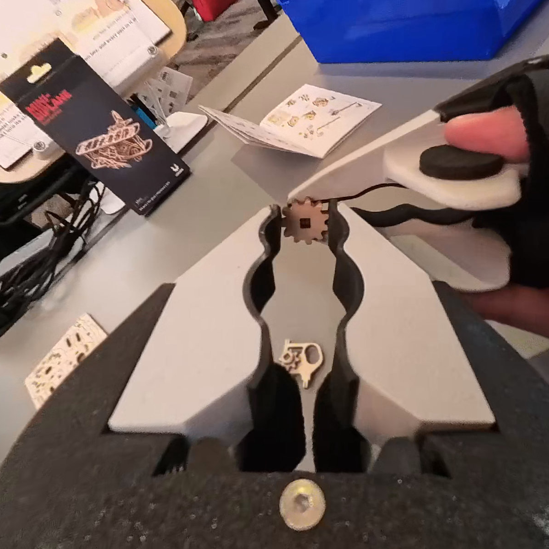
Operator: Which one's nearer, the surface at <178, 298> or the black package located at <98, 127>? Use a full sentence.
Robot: Looking at the surface at <178, 298> and the black package located at <98, 127>, what sits nearer the lens is the surface at <178, 298>.
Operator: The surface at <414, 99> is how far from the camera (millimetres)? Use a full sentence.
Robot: The z-distance from the camera to the surface at <414, 99> is 354mm.
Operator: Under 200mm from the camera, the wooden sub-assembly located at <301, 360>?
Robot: no
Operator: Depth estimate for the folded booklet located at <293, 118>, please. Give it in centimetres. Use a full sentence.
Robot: From where the picture was taken, the folded booklet located at <293, 118> is about 46cm away.
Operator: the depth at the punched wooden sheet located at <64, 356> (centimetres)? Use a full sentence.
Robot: The distance between the lens and the punched wooden sheet located at <64, 356> is 43cm.
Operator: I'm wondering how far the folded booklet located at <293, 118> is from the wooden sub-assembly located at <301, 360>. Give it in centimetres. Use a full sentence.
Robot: The vector from the wooden sub-assembly located at <301, 360> to the folded booklet located at <293, 118> has a length of 33cm.
